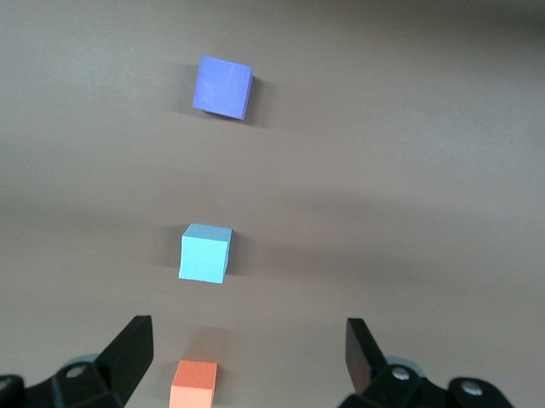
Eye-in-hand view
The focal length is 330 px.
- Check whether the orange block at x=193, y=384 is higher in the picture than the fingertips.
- no
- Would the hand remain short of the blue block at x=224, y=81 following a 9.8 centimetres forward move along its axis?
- yes
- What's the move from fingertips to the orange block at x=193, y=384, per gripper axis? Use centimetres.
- 10.8 centimetres left / 24.6 centimetres down / 30.1 centimetres forward
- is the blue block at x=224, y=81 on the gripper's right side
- no
